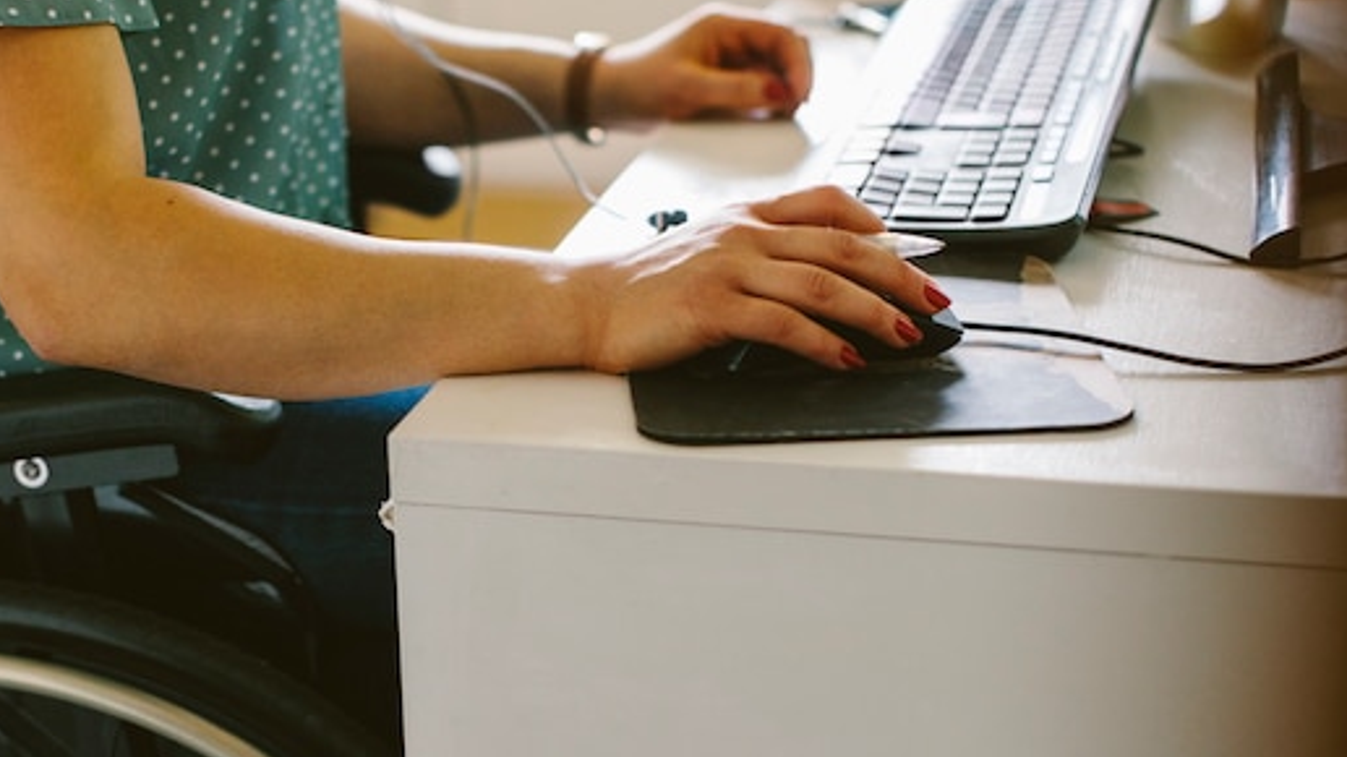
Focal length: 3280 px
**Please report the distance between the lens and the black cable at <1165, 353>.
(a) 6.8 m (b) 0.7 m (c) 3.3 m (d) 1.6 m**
(d) 1.6 m

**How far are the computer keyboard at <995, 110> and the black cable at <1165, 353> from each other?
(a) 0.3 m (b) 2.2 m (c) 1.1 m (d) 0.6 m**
(a) 0.3 m

